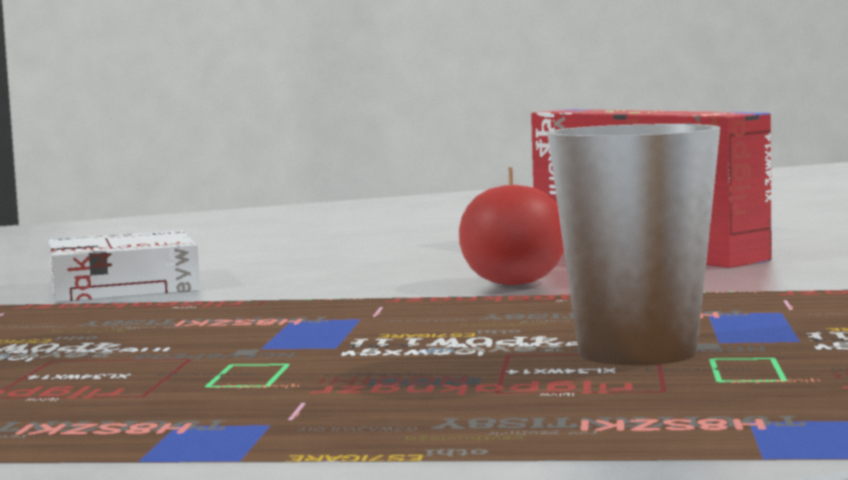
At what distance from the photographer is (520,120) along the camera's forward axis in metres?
3.25

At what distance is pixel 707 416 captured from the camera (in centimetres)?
53.4

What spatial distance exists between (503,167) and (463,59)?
25.2 centimetres

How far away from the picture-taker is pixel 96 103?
2.98 m

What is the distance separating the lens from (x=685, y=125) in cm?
65.3

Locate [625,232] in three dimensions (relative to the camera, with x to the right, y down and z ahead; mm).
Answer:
(82, -3, 607)

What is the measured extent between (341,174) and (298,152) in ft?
0.34

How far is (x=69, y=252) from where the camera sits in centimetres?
84.0

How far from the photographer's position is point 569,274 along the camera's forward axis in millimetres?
635

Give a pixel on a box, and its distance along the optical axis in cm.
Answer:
[123,265], 84.6 cm

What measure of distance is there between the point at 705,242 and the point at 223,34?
250.5 cm

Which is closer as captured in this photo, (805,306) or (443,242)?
(805,306)

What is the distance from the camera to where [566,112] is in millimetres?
970

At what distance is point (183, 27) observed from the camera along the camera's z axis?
3.01 metres

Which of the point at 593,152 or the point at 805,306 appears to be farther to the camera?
the point at 805,306

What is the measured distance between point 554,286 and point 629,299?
0.21 metres

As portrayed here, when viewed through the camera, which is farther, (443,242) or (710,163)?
(443,242)

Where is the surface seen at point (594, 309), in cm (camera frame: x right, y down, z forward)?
(7.1, 2.9, 62.3)
